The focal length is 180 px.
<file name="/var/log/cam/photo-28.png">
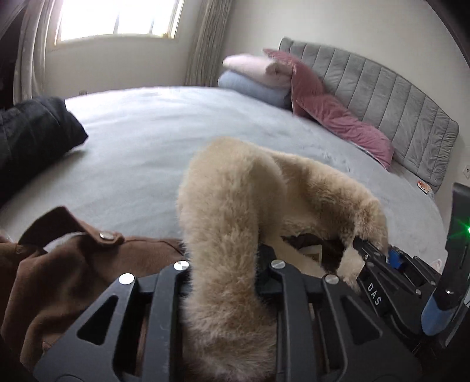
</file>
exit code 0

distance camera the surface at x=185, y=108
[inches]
Roughly 22.6 in.
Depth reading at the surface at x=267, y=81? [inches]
Estimated at 37.0 in.
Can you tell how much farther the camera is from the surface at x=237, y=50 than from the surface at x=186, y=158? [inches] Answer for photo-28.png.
53.4 in behind.
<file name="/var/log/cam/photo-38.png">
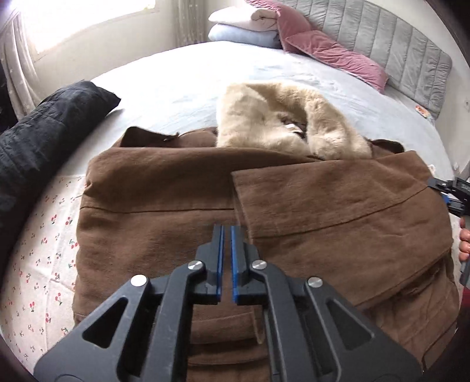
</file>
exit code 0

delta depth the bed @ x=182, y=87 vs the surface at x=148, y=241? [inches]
It's 10.8 in farther away.
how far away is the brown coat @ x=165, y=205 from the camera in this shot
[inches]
Close to 6.4 in.
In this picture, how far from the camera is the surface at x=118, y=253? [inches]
5.1 in or so.
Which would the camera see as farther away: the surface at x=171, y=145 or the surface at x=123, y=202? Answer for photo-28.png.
It's the surface at x=171, y=145.
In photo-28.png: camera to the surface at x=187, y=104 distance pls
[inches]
That's 24.8 in.
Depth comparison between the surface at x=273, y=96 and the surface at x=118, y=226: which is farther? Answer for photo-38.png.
It would be the surface at x=273, y=96.
